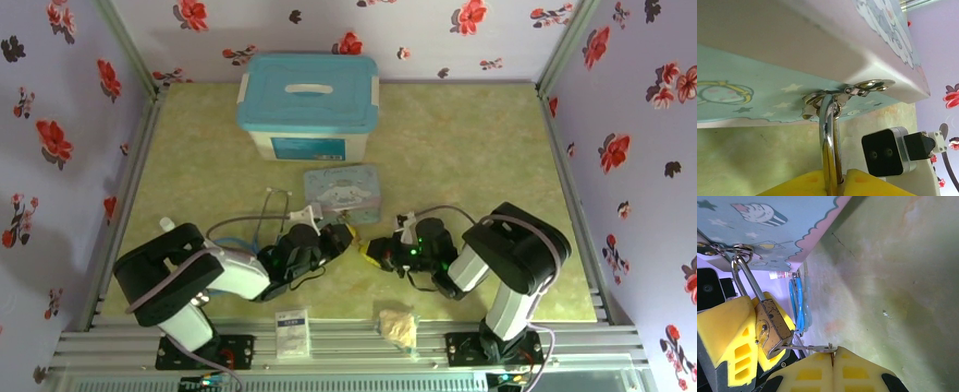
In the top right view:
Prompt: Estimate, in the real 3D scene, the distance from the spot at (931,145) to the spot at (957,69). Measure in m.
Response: 0.556 m

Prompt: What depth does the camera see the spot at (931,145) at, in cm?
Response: 17.5 cm

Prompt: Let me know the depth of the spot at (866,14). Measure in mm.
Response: 64 mm

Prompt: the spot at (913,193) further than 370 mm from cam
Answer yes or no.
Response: No

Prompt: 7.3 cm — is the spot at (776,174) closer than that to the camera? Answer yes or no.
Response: No

